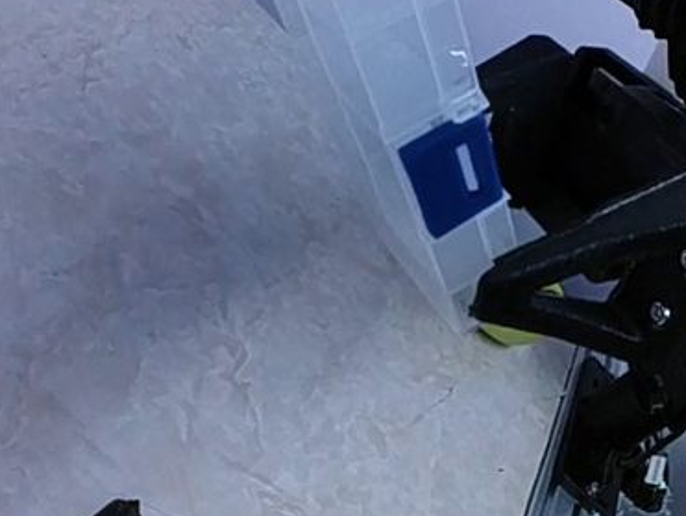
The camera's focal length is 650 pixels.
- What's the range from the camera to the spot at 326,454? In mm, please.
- Around 368 mm
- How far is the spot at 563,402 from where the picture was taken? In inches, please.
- Around 22.3 in
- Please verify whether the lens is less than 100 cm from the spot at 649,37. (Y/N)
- Y
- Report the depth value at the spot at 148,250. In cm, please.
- Around 38.3 cm
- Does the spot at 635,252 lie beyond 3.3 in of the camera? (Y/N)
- Y
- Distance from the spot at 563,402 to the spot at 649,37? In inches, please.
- Around 15.2 in
